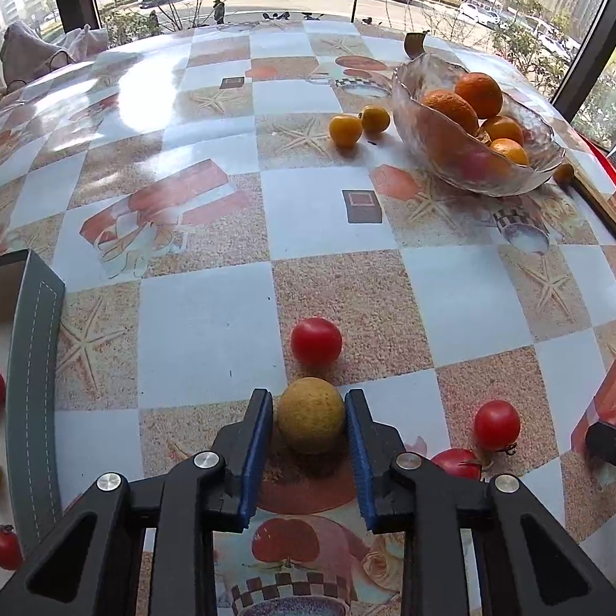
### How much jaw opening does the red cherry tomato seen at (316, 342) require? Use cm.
2.0 cm

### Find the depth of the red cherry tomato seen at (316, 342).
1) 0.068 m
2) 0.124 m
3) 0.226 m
2)

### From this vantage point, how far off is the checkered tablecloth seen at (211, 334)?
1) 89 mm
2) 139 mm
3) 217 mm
2)

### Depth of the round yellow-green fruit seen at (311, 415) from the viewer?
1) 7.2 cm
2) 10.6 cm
2)

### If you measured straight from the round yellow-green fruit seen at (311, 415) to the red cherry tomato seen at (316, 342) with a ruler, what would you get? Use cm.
2.9 cm

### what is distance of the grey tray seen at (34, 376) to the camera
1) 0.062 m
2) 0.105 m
2)

